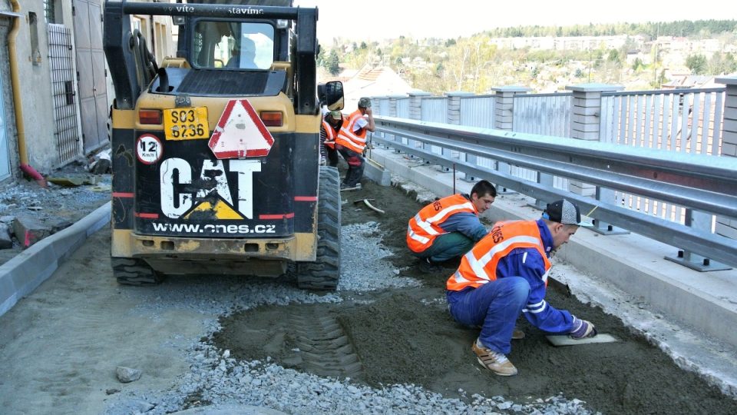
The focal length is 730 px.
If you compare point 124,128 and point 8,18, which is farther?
point 8,18

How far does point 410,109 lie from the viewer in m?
19.2

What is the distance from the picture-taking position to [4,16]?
33.2 ft

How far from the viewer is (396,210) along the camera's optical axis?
9.70 m

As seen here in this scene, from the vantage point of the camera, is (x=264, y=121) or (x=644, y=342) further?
(x=264, y=121)

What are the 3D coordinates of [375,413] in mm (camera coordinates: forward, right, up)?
(3861, 35, -1092)

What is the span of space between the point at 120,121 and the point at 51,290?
1.68m

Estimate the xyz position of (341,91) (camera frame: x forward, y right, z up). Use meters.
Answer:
(6.72, -0.25, 1.07)

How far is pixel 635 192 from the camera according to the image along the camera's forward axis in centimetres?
552

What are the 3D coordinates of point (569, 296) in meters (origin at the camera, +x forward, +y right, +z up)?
(5.43, 1.50, -0.66)

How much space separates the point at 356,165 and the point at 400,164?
39.4 inches

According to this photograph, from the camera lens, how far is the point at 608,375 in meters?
4.20

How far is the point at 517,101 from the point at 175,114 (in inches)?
342

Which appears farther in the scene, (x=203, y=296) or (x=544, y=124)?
(x=544, y=124)

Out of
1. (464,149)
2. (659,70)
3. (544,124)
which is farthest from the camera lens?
(659,70)

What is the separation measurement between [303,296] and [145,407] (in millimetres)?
2330

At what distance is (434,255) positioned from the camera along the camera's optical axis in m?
6.69

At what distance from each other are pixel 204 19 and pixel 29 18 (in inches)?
240

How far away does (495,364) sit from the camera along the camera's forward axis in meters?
4.41

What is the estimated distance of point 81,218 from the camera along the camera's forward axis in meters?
8.60

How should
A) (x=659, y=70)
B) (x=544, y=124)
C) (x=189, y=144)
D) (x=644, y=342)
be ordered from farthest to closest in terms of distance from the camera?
(x=659, y=70), (x=544, y=124), (x=189, y=144), (x=644, y=342)

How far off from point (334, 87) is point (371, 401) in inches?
136

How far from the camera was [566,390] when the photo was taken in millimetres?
4086
